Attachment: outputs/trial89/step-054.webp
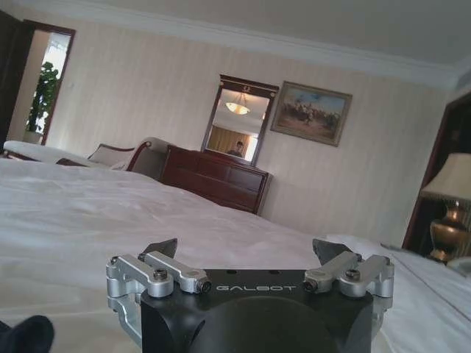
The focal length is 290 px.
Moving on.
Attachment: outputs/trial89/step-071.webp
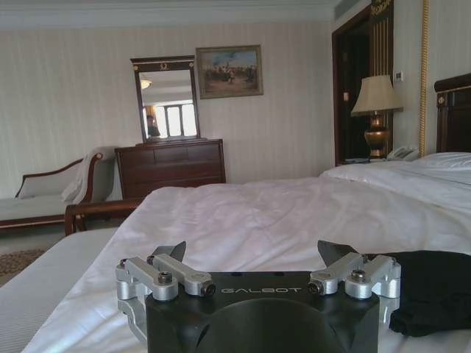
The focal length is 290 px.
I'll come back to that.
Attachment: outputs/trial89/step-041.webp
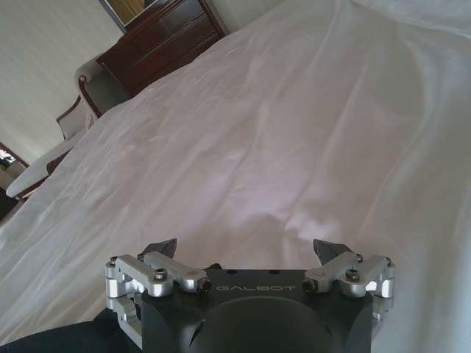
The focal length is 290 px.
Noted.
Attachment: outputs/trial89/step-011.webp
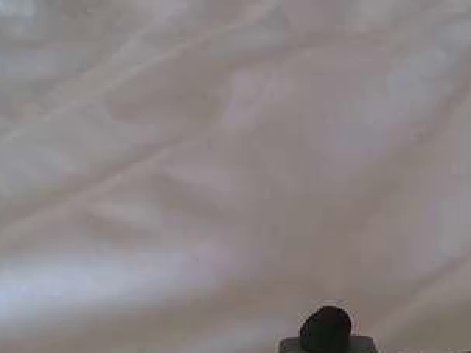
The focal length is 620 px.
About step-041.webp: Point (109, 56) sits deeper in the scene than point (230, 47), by 1.69 m.
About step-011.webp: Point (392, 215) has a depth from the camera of 0.29 m.
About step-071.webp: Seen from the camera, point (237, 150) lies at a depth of 3.79 m.
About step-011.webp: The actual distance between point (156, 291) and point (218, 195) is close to 0.07 m.
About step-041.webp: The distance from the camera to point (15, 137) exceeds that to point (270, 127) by 3.27 m.
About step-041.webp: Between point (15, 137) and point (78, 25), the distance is 1.78 m.
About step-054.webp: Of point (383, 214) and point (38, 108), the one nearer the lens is point (383, 214).
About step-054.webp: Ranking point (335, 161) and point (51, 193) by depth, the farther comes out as point (335, 161).
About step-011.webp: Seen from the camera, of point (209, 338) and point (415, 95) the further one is point (415, 95).
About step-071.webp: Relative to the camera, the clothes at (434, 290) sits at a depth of 0.51 m.
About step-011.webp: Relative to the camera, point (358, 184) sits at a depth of 0.31 m.
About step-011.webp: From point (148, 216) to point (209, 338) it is 0.08 m.
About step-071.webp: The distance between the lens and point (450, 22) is 2.05 m.
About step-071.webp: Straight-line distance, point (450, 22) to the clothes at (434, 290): 2.34 m.
